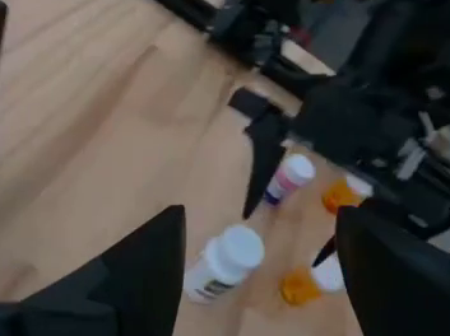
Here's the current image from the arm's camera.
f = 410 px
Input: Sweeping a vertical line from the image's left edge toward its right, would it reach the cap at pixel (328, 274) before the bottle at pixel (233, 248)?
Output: no
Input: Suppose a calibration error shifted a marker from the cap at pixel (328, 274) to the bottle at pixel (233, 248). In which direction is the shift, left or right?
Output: left
